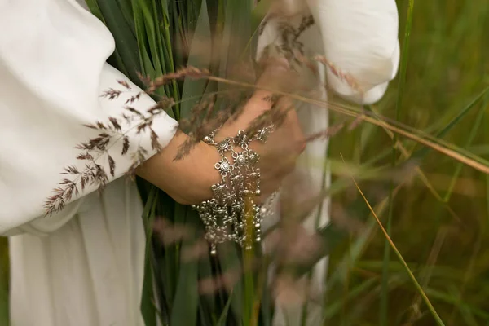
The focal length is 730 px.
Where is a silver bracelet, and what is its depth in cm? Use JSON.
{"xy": [235, 192], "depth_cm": 66.1}
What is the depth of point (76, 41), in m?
0.618
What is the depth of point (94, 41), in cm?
62.1
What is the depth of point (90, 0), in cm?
63.9
